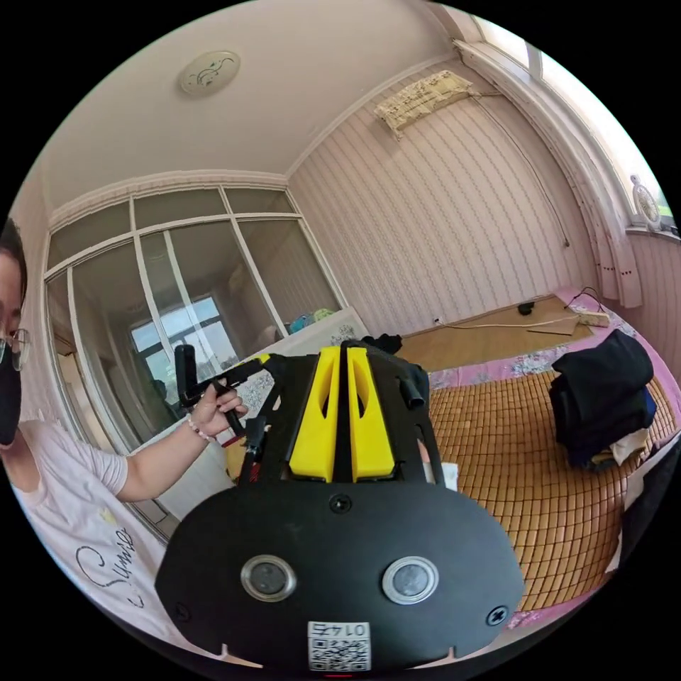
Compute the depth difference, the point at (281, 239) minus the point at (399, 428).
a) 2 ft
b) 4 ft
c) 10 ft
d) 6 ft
d
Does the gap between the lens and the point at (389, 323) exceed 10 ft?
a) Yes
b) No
b
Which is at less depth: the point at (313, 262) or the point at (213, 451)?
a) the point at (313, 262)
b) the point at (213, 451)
b
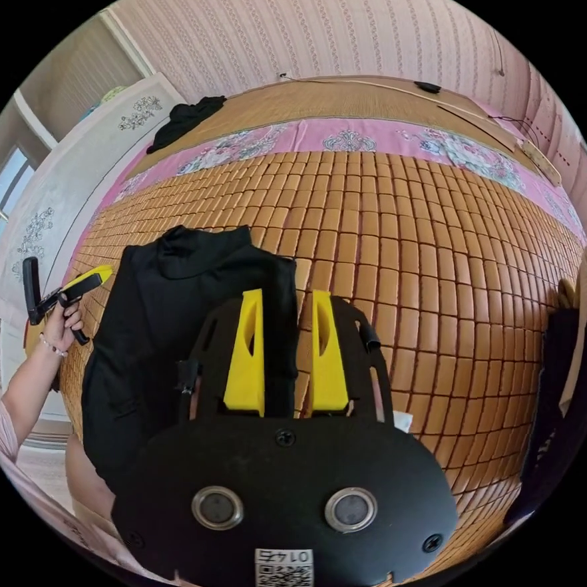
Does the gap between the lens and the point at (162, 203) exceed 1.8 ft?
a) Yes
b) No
b
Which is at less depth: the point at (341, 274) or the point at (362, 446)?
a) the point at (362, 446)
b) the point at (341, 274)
a
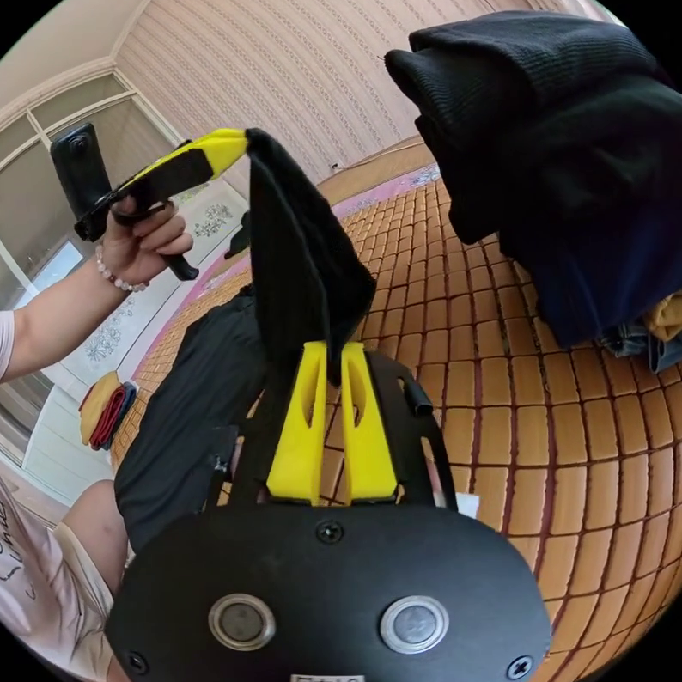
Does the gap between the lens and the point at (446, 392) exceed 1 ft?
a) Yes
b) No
b
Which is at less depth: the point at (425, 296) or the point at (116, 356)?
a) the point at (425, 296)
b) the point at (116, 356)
a
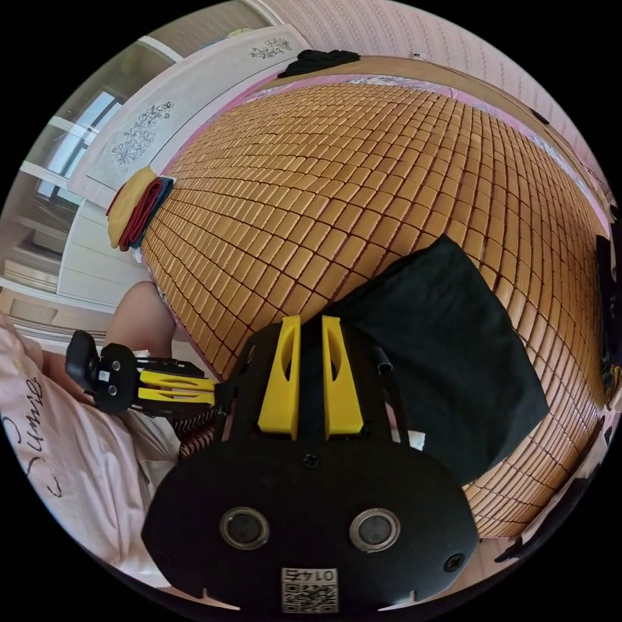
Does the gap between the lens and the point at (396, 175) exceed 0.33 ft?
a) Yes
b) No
a
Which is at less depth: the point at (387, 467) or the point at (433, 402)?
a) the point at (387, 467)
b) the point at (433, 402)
a
